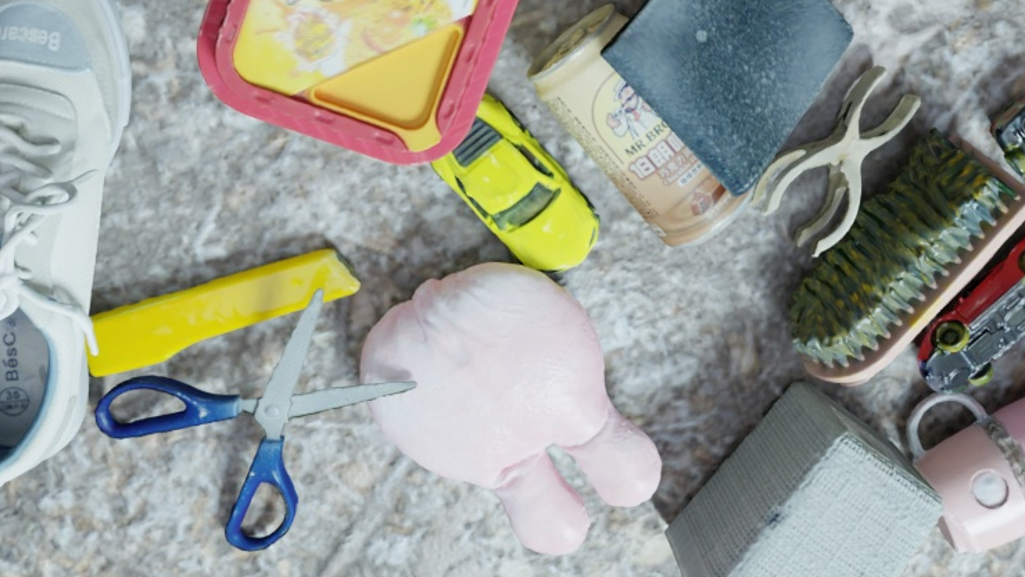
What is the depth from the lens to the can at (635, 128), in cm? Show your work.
Edges: (563, 31), (706, 238)
Actual size parallel to the image plane ≈ 12.3 cm
Size in the image = √((706 − 563)² + (238 − 31)²) = 252 px
Focal length ≈ 1270 px
Distance from the camera = focal length × actual size / size in the image = 1270 × 12.3 / 252 = 62.0 cm
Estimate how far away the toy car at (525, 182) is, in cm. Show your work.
Edges: (467, 135), (583, 260)
Actual size parallel to the image plane ≈ 8.5 cm
Size in the image = √((583 − 467)² + (260 − 135)²) = 171 px
Distance from the camera = focal length × actual size / size in the image = 1270 × 8.5 / 171 = 63.1 cm
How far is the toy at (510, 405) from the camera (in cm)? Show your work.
Edges: (419, 286), (587, 534)
Actual size parallel to the image plane ≈ 15.2 cm
Size in the image = √((587 − 419)² + (534 − 286)²) = 300 px
Distance from the camera = focal length × actual size / size in the image = 1270 × 15.2 / 300 = 64.3 cm
